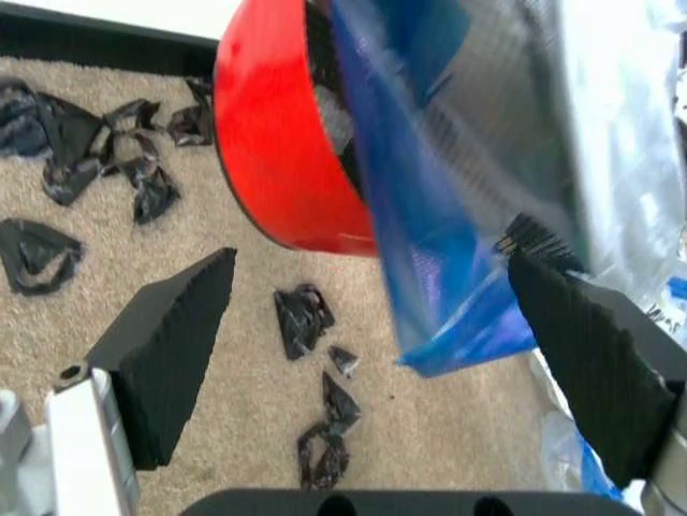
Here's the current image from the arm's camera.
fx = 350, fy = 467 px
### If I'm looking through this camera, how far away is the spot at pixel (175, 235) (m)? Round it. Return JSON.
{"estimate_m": 0.40}

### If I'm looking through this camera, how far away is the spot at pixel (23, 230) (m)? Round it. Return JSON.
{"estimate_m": 0.33}

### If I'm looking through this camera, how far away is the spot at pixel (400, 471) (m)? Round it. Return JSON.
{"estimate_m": 0.44}

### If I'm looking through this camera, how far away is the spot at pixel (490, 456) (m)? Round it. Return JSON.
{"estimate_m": 0.52}

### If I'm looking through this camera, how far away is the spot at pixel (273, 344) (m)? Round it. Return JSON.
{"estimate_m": 0.42}

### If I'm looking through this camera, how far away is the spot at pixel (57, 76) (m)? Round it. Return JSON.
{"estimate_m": 0.39}

